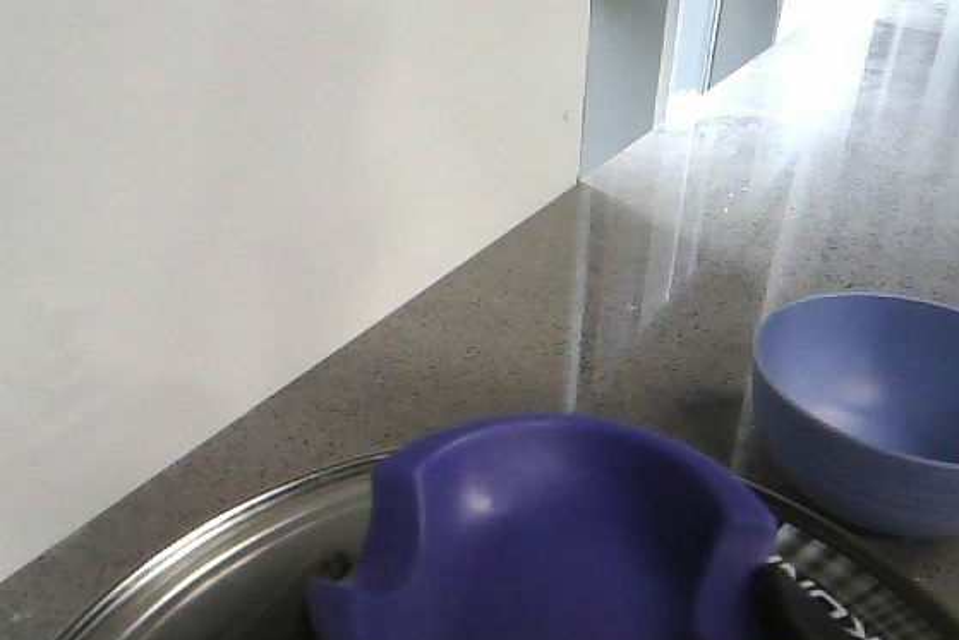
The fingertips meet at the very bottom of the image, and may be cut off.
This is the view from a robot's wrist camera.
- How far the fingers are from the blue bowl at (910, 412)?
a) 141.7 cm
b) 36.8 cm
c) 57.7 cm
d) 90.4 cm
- b)
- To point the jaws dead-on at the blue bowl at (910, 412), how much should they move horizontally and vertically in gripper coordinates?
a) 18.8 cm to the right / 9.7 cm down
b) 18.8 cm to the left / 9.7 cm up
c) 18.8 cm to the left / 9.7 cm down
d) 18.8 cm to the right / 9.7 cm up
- a)
